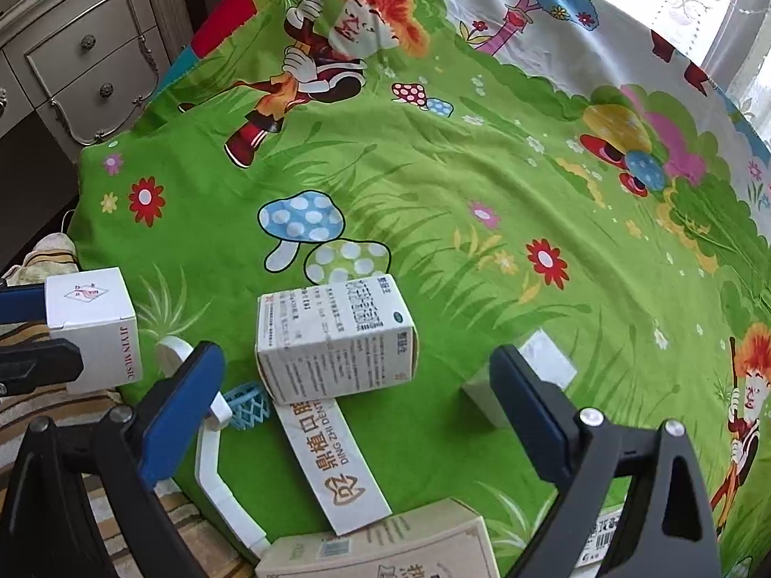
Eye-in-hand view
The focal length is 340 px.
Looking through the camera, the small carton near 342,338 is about 13.3cm away.
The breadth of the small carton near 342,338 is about 6.6cm.
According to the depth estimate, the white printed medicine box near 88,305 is 10.2cm from the camera.
